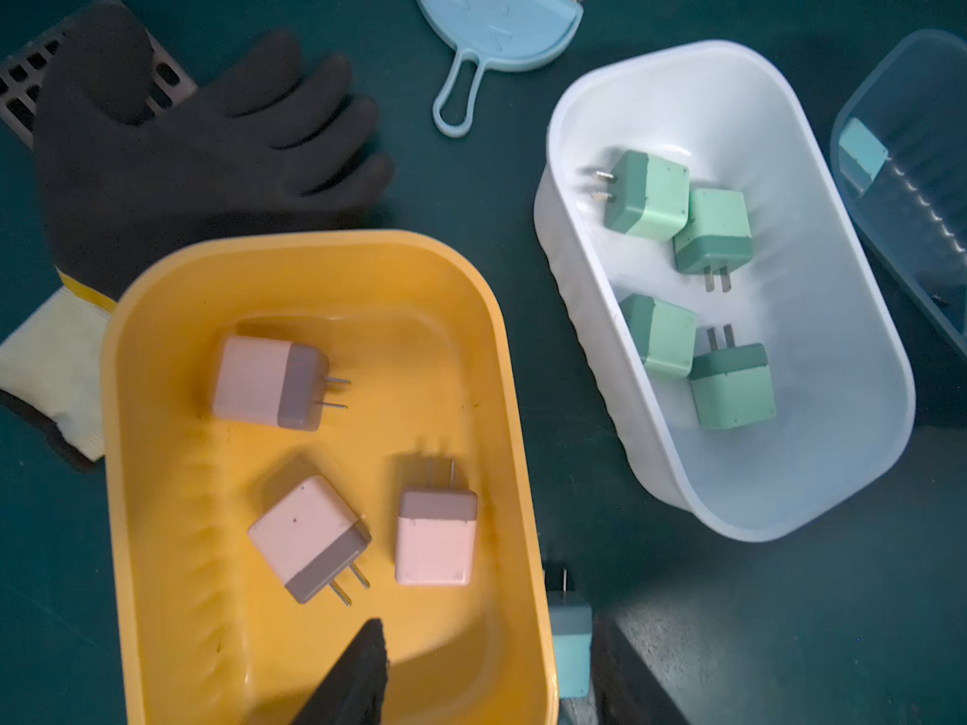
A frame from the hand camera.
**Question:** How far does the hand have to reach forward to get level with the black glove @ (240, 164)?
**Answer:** Approximately 0.170 meters.

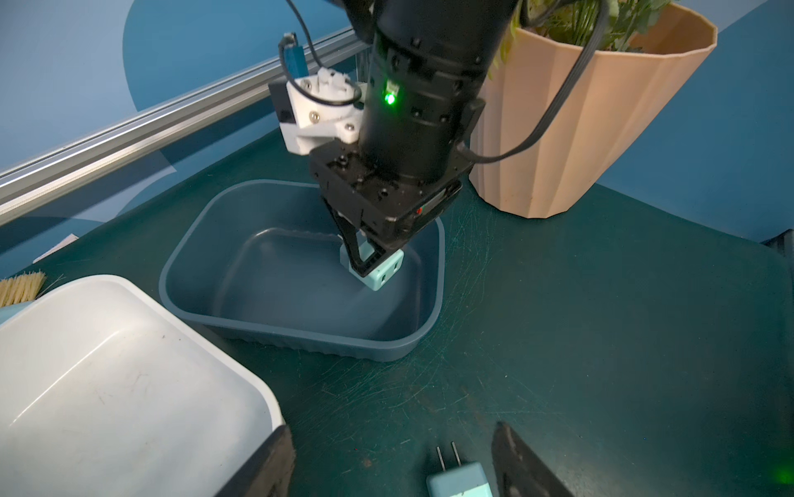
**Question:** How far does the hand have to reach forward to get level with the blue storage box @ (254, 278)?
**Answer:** Approximately 0.200 meters.

